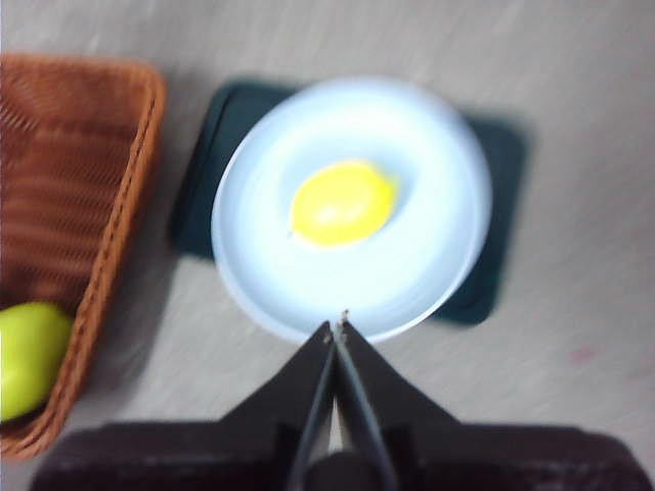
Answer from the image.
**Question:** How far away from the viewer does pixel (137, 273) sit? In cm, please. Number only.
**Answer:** 38.5

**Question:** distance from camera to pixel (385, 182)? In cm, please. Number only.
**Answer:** 30.7

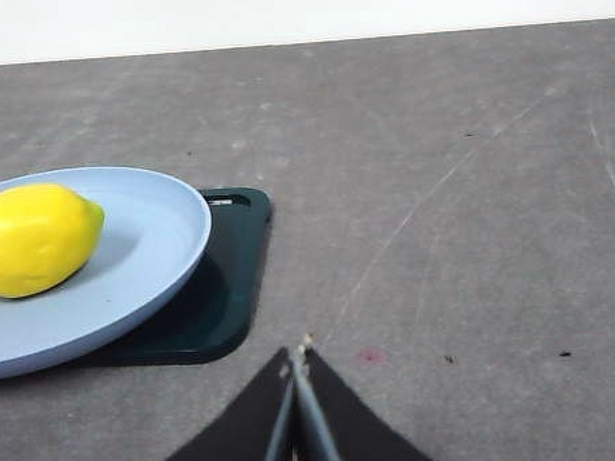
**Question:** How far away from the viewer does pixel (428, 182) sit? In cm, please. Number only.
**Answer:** 42.8

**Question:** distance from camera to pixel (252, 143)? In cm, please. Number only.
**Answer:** 50.8

